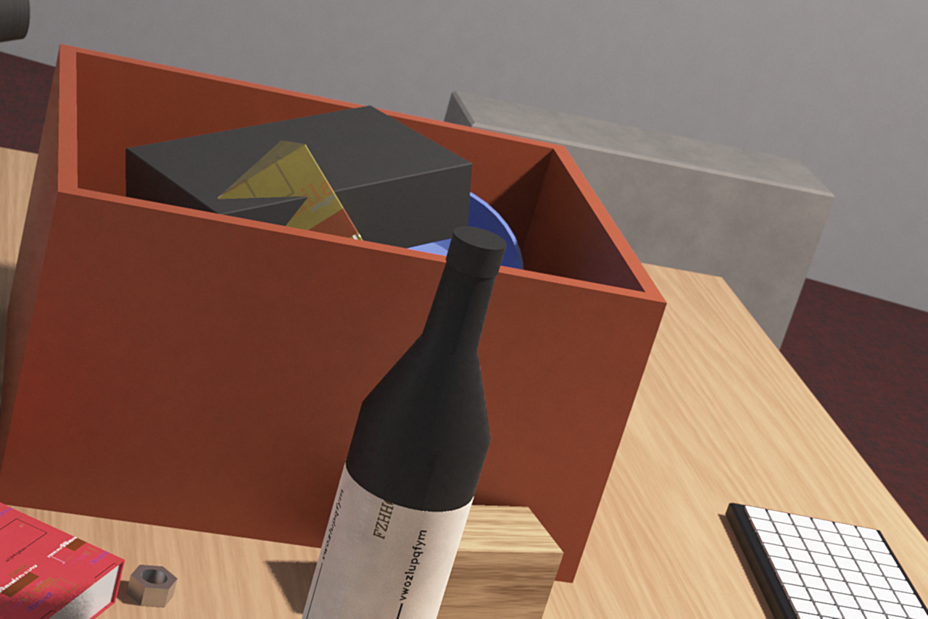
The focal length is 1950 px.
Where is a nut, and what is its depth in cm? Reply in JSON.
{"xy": [151, 586], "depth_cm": 119.2}
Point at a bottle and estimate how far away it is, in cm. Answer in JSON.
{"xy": [414, 458], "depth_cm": 106.7}
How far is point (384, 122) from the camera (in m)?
1.43
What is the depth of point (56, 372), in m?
1.23
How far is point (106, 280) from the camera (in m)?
1.21
